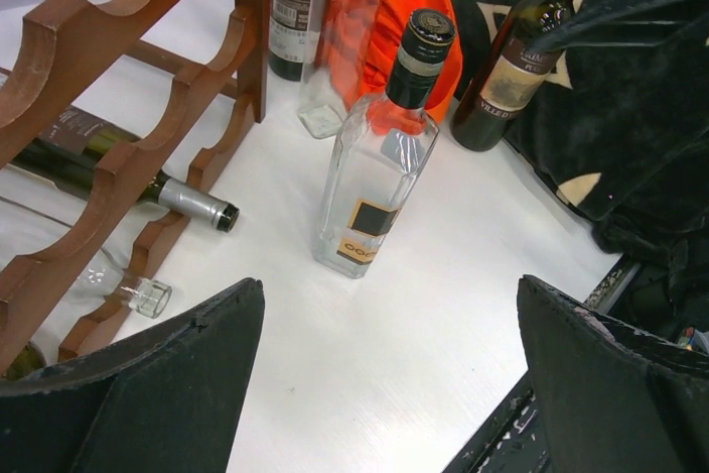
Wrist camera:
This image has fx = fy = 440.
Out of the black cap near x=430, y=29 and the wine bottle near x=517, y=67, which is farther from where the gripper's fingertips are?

the wine bottle

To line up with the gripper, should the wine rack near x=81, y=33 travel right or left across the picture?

right

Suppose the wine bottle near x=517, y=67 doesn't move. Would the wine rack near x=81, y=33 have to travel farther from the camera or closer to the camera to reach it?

farther

